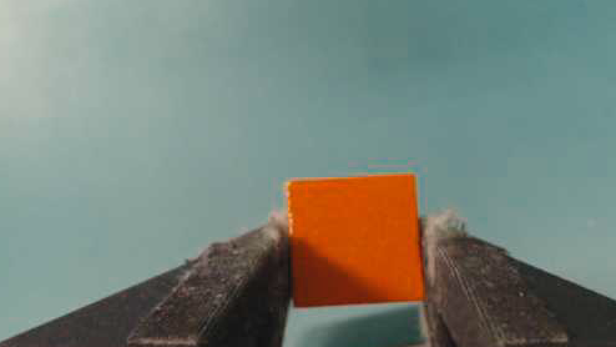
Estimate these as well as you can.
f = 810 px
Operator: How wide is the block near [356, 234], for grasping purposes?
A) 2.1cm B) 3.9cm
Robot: A
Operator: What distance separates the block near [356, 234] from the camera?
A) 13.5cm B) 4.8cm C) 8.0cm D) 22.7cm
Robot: A
